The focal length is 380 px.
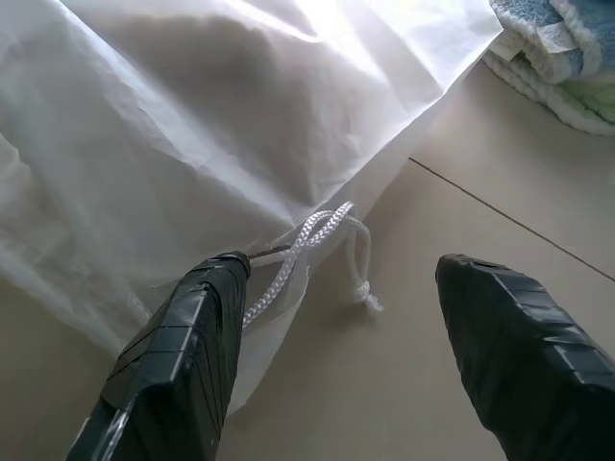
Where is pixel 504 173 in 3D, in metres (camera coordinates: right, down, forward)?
(0.111, -0.032, 0.207)

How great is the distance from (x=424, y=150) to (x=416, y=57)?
0.204 feet

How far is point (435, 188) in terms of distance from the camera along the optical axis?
193 millimetres

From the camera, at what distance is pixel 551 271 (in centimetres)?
17.6

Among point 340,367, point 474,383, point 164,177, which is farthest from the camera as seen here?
point 340,367

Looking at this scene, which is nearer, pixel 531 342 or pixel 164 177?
pixel 531 342

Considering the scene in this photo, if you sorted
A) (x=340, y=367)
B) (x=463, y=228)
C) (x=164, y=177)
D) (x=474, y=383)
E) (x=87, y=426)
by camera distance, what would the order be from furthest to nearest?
(x=463, y=228)
(x=340, y=367)
(x=164, y=177)
(x=474, y=383)
(x=87, y=426)

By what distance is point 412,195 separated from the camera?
0.19m

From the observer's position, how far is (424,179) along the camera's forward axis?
0.642ft

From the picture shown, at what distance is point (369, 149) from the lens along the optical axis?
0.14 m

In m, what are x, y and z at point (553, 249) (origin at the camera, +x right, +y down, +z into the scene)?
(0.122, 0.009, 0.183)

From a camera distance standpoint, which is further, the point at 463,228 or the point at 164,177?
the point at 463,228

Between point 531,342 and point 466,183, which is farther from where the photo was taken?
point 466,183

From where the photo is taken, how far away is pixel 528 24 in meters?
0.22

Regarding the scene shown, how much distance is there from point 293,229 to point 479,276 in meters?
0.06

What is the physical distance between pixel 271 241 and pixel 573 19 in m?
0.23

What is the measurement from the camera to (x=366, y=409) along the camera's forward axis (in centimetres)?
13.0

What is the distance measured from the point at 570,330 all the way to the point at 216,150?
0.09 m

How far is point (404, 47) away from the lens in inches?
6.00

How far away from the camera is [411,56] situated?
15.4cm

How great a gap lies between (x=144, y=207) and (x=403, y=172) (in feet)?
0.44

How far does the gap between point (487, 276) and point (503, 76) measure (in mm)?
234

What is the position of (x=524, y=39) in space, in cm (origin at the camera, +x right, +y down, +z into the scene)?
(13.7, -11.8, 23.1)
